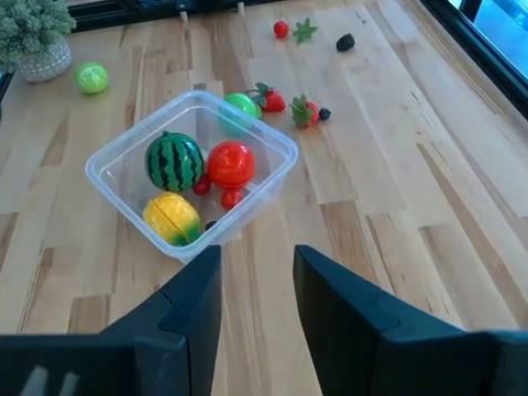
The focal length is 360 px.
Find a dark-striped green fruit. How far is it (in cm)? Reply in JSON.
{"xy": [173, 162], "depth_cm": 36.9}
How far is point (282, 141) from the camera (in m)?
0.357
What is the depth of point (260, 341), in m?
0.314
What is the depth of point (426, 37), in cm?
54.4
